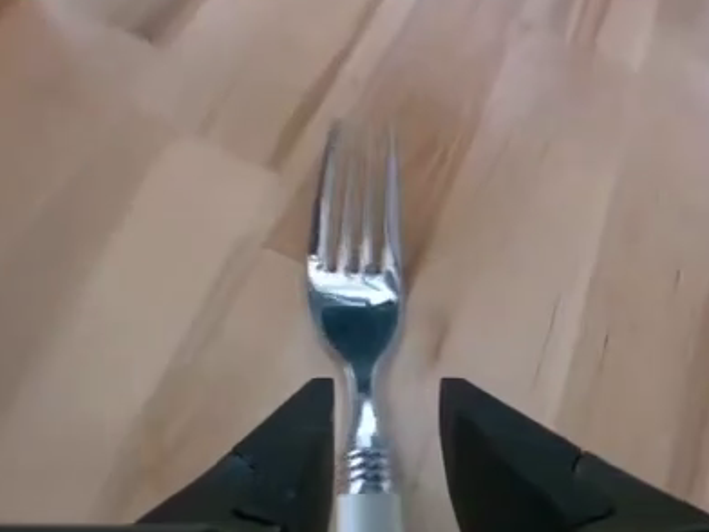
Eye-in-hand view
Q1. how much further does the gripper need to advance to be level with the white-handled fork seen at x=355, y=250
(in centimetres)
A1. Estimated 4.8 centimetres.

